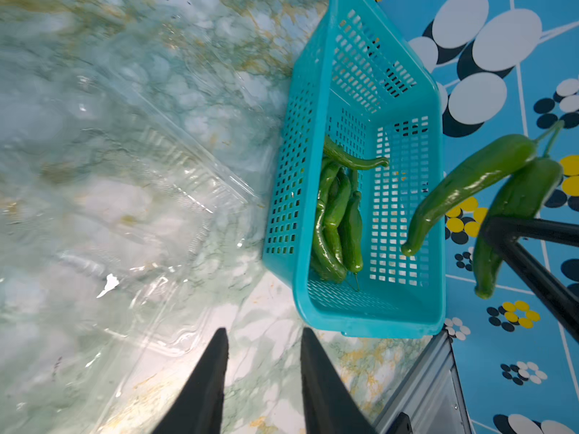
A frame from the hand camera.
[request] Along the approach vector, what's the offset from the TCP to the teal basket at (362, 92)? Tell me briefly.
[reply] Roughly 375 mm ahead of the tips.
[request] Along the approach vector, what's the offset from the TCP to the slender pepper at (507, 154)? Tell me briefly.
[reply] Roughly 90 mm ahead of the tips.
[request] Along the approach vector, what's the offset from the TCP to the green pepper at (350, 228)? Tell me briefly.
[reply] Roughly 196 mm ahead of the tips.
[request] What planar nudge makes the fingers point straight at the slender pepper at (507, 154)? Tell me briefly.
[reply] 159 mm right and 44 mm up, roughly.
